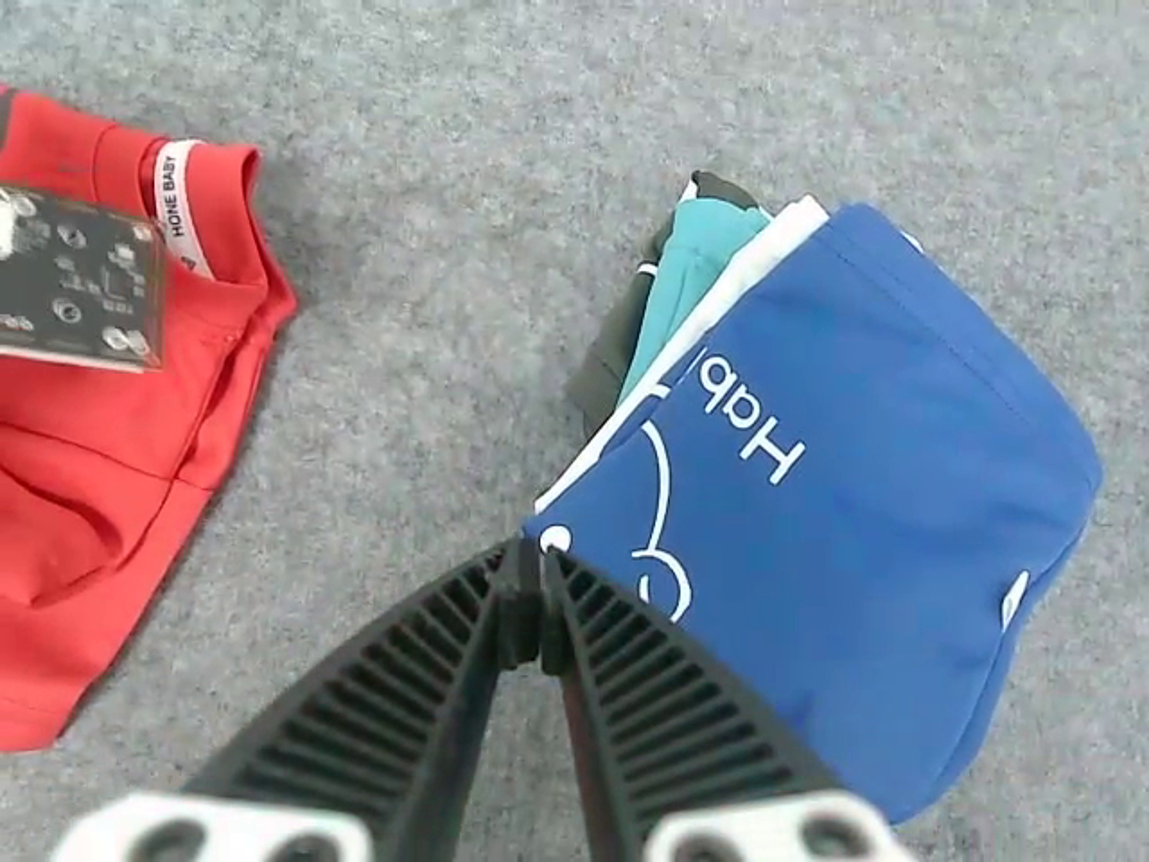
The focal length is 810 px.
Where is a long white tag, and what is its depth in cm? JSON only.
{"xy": [173, 207], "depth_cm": 26.9}
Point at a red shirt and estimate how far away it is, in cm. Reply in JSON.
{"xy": [114, 457], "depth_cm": 27.3}
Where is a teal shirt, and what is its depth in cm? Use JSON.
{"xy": [711, 228], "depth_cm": 32.3}
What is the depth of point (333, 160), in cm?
31.9
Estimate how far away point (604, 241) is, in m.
0.345
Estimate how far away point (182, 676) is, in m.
0.275
